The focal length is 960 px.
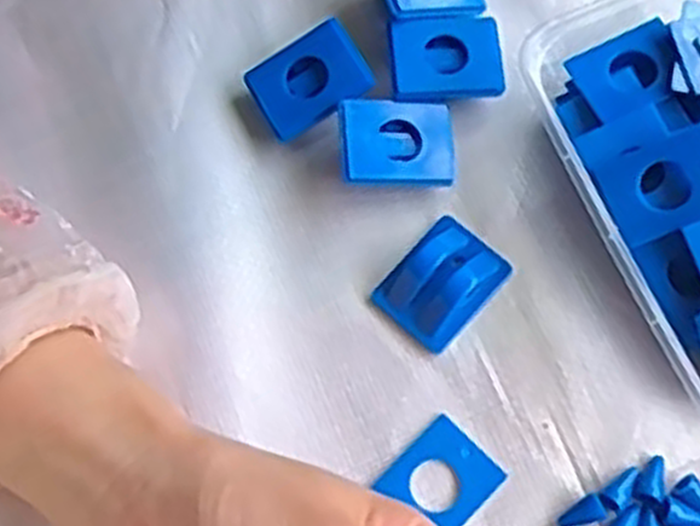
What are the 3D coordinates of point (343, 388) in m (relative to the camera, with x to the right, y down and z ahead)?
(-0.002, 0.046, 0.352)

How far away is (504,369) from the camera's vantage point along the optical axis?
1.148ft

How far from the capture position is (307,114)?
372 millimetres

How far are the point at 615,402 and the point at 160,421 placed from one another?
0.16m

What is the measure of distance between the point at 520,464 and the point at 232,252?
133 mm

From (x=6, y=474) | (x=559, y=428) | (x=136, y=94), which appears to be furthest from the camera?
(x=136, y=94)

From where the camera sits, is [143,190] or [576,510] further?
[143,190]

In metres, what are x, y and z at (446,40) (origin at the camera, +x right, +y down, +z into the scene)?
(0.038, -0.088, 0.375)

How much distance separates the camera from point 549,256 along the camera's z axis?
1.190 ft

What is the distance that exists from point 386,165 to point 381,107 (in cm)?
2.3

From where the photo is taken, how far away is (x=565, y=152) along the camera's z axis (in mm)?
334

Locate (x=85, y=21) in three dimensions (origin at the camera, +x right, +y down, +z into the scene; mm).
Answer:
(-112, -103, 402)

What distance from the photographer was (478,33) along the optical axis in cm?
37.7

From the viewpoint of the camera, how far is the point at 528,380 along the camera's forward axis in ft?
1.14

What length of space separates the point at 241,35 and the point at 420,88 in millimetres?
81

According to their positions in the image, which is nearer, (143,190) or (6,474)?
(6,474)

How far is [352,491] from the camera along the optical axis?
0.984ft

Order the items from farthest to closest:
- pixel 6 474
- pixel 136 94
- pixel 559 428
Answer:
pixel 136 94
pixel 559 428
pixel 6 474

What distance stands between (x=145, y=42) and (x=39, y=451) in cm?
17.9

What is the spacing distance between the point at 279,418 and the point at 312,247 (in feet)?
0.22

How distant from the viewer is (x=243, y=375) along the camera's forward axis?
1.156 feet

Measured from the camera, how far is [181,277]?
36.4 cm

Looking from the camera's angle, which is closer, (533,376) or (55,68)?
(533,376)
